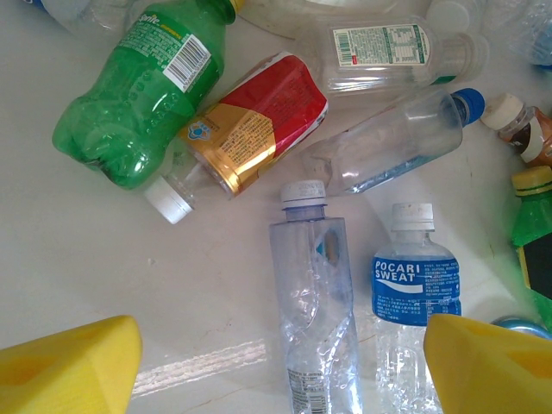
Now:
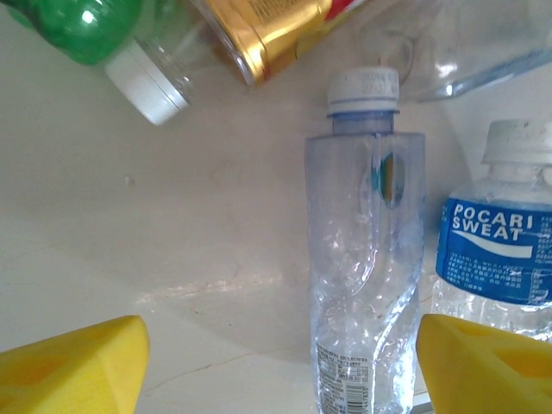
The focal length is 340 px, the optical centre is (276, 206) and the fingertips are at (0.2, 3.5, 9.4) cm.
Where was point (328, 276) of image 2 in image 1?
[290, 316]
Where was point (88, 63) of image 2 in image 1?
[135, 191]
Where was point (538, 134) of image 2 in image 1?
[417, 211]
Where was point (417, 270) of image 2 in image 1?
[348, 307]
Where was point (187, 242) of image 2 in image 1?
[191, 302]
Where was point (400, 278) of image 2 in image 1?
[336, 313]
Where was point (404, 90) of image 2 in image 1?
[329, 190]
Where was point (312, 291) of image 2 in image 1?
[281, 329]
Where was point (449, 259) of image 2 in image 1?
[377, 300]
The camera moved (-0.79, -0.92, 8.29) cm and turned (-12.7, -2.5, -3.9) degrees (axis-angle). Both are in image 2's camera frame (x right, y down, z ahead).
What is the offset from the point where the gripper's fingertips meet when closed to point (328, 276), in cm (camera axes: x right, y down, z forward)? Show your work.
In image 1: (290, 316)
Lens distortion: small
Without the rotation = (290, 316) rotated by (12.7, 2.5, 3.9) degrees = (299, 238)
Shift in y = 238 − 276 = -38 px
Pixels from centre = 238 − 206 = 32 px
Depth = (focal length × move down − pixels from centre × move ahead) ÷ shift = (340 × (-0.92) − 32 × 8.29) ÷ (-38) = (-312.8 − 265.28) ÷ (-38) = -578.08 ÷ (-38) = 15.2 cm
Right of the camera = (x − centre x) × depth ÷ focal length = (328 − 276) × 15.2 ÷ 340 = 2.3 cm
Down from the camera = (y − centre y) × depth ÷ focal length = (276 − 206) × 15.2 ÷ 340 = 3.1 cm
From the fingertips = (right, down, depth) − fingertips = (2.3, 3.1, 15.2) − (0.2, 3.5, 9.4) = (2.1, -0.4, 5.8) cm
Between the fingers? no
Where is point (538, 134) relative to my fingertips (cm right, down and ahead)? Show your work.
In image 1: (417, 211)
Lens distortion: small
Without the rotation = (417, 211) rotated by (12.7, 2.5, 3.9) degrees = (440, 145)
Shift in x = 440 − 538 = -98 px
Pixels from centre = 440 − 276 = 164 px
Depth = (focal length × move right − pixels from centre × move ahead) ÷ shift = (340 × (-0.79) − 164 × 8.29) ÷ (-98) = (-268.6 − 1359.56) ÷ (-98) = -1628.16 ÷ (-98) = 16.6 cm
Right of the camera ≈ 13.0 cm
Down from the camera ≈ -3.5 cm
From the fingertips = (right, down, depth) − fingertips = (13.0, -3.5, 16.6) − (0.2, 3.5, 9.4) = (12.8, -7.0, 7.2) cm
Between the fingers? no
